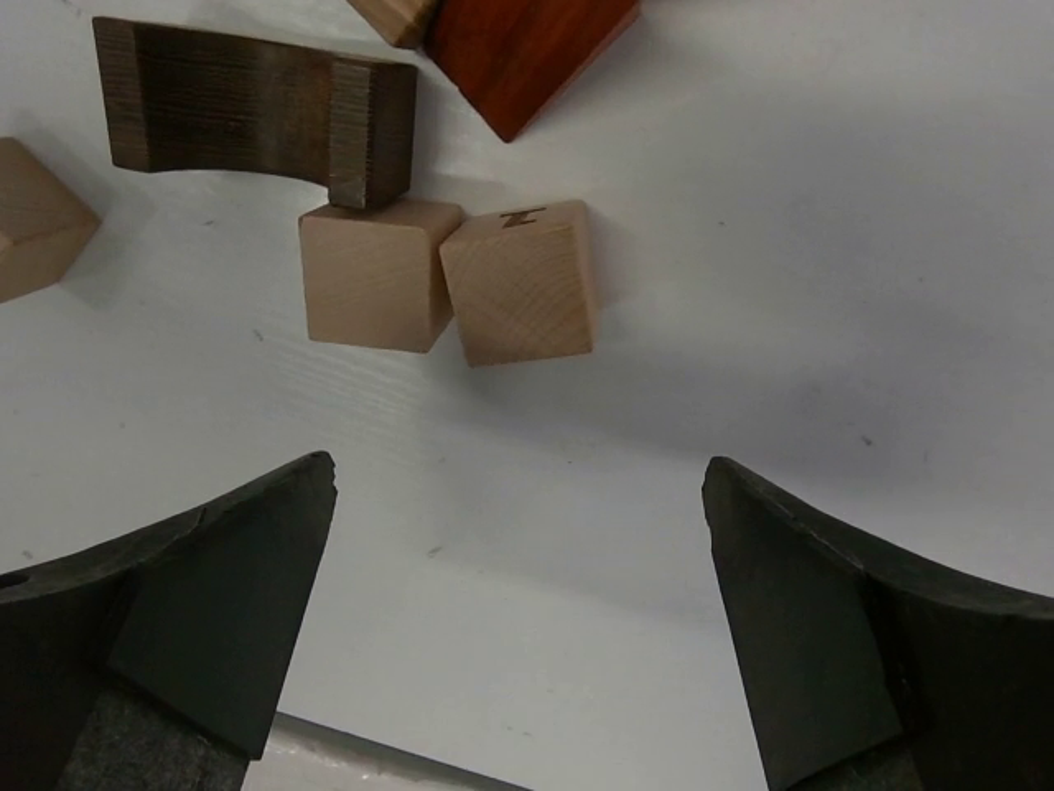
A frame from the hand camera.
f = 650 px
Scanning sideways across the image, starting from which edge, right or left, would the dark brown block at pixel 200,99 turn up later?
right

To tow the dark brown block at pixel 200,99 toward the nearer side edge of the picture, do you pull it left?
yes

